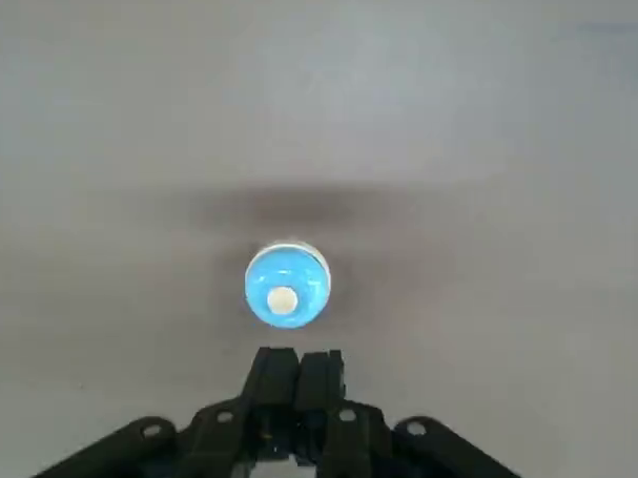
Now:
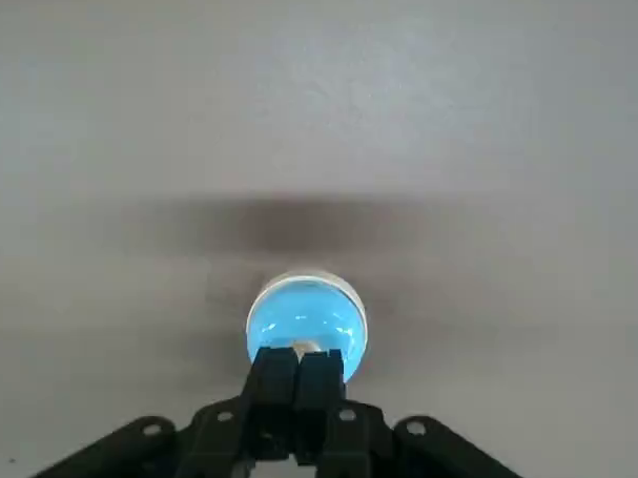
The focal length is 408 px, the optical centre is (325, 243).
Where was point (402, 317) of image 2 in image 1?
[358, 276]
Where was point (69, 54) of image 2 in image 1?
[122, 87]
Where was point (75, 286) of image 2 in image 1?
[124, 251]
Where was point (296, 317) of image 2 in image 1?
[280, 272]
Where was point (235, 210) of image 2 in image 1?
[239, 198]
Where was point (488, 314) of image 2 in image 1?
[420, 274]
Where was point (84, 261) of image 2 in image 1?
[131, 233]
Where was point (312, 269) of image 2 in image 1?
[294, 240]
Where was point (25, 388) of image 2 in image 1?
[88, 325]
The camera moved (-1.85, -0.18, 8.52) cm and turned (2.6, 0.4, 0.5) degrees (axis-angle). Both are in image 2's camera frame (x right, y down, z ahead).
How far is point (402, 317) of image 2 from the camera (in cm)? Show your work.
In image 1: (358, 276)
Lens distortion: small
Corrected for the turn = (358, 276) rotated by (-2.6, -0.4, -0.5) degrees = (356, 294)
Disparity in x = 356 - 402 = -46 px
Pixels from centre = 356 - 325 = 31 px
Depth = (focal length * move right - pixels from centre * move ahead) / disparity = (408 * (-1.85) - 31 * 8.52) / (-46) = (-754.8 - 264.12) / (-46) = -1018.92 / (-46) = 22.2 cm
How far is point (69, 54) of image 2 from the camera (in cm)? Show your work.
In image 1: (122, 87)
Lens distortion: small
Corrected for the turn = (122, 87) rotated by (-2.6, -0.4, -0.5) degrees = (120, 109)
Disparity in y = 109 - 54 = 55 px
Pixels from centre = 109 - 243 = -134 px
Depth = (focal length * move down - pixels from centre * move ahead) / disparity = (408 * (-0.18) - (-134) * 8.52) / 55 = (-73.44 - (-1141.68)) / 55 = 1068.24 / 55 = 19.4 cm
